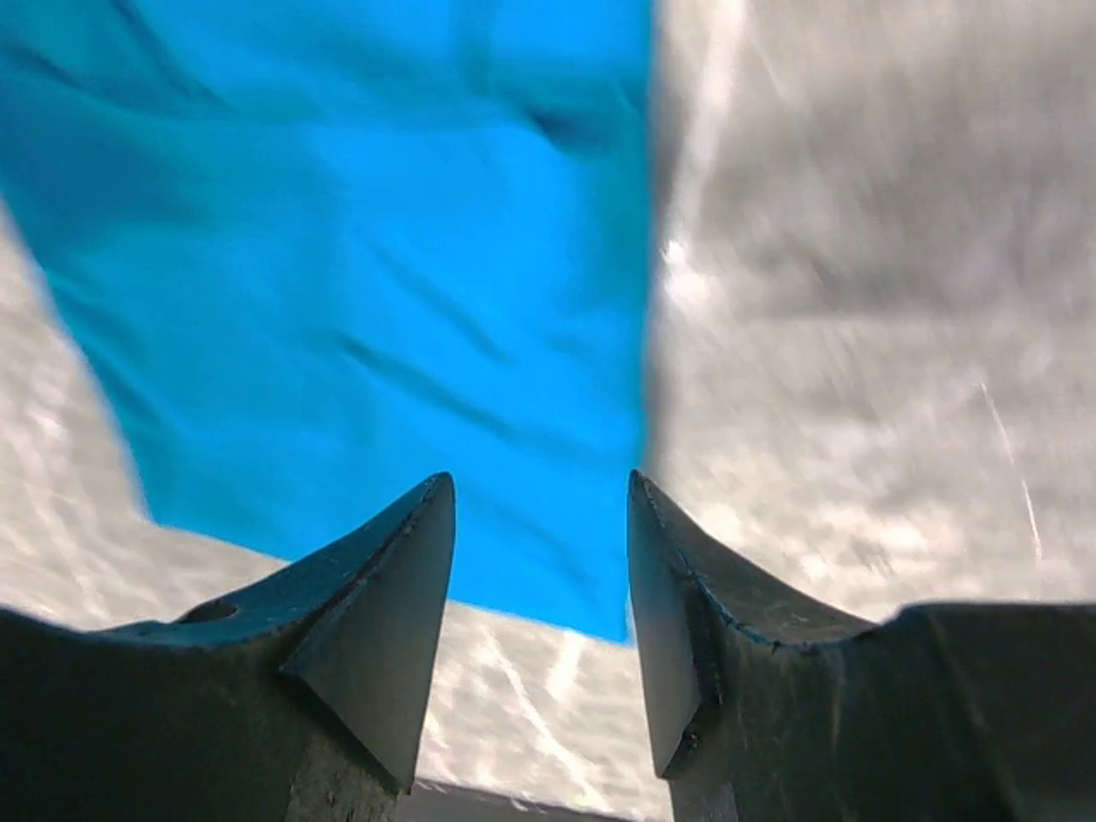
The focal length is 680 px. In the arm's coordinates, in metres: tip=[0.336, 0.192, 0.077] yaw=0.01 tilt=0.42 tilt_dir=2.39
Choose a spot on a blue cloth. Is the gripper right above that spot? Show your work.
Blue cloth: pixel (336, 235)
Going straight down, the gripper lands at: (611, 358)
Gap right in the image ~ -0.086 m
Gap up in the image ~ 0.030 m
Image right, in the arm's axes = (cos(yaw), sin(yaw)) = (cos(0.01), sin(0.01)) = (1.000, 0.010)
Image up, in the arm's axes = (-sin(yaw), cos(yaw)) = (-0.010, 1.000)
Move = gap right * image right + gap up * image up = -0.086 * (1.000, 0.010) + 0.030 * (-0.010, 1.000) = (-0.086, 0.029) m
Target = tip + move = (0.336, 0.192) + (-0.086, 0.029) = (0.250, 0.221) m
Length of the move = sqrt((-0.086)**2 + 0.029**2) = 0.091 m
Lined up (within 0.02 m)? 0.091 >= 0.02, so no
